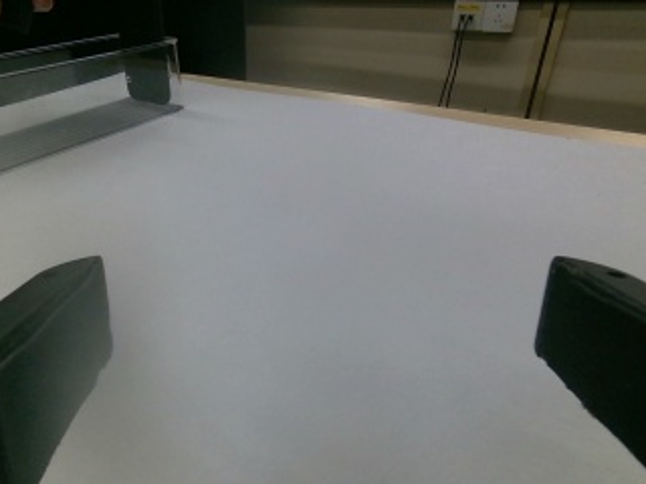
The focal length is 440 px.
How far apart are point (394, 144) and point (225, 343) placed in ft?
0.830

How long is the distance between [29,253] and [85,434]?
0.468 feet

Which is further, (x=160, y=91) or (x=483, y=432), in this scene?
(x=160, y=91)

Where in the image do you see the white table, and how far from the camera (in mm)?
(340, 232), 262 mm

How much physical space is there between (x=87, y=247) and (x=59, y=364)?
0.688 feet

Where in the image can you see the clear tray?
[7,126]

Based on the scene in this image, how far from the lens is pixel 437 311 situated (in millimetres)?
206

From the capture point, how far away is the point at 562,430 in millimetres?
157

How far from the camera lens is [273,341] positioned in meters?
0.189

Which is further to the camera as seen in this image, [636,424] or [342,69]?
[342,69]

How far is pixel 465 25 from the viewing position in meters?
1.360

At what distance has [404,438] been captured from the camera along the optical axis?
15.3cm

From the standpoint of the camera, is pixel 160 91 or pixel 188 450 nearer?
pixel 188 450

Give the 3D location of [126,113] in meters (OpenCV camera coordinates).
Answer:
(-0.196, -0.128, 0.419)

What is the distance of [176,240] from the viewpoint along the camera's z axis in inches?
10.05

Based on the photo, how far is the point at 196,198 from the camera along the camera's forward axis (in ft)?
0.980

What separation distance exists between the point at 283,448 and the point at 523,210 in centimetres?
21.2

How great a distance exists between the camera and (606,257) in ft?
0.788

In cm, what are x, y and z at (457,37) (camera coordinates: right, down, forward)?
(41.3, -63.6, 139.8)
